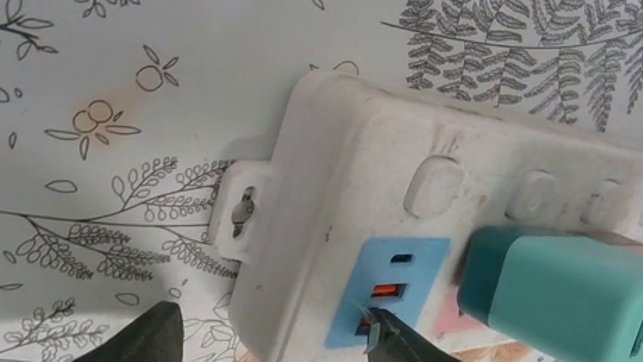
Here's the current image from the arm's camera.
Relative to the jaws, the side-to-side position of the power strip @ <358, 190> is 1.9 cm right.
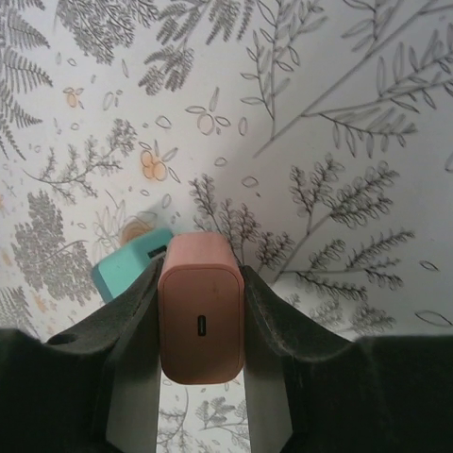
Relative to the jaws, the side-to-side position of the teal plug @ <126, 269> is 3.6 cm left.
